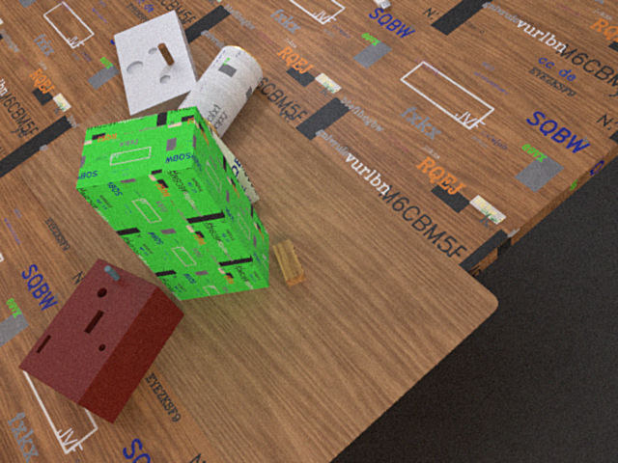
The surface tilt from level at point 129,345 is 90 deg.
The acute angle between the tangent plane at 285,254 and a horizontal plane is 0 deg.
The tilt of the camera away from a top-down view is 34 deg.
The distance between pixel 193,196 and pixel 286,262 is 0.18 meters.
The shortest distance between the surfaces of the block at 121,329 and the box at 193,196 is 0.01 meters.
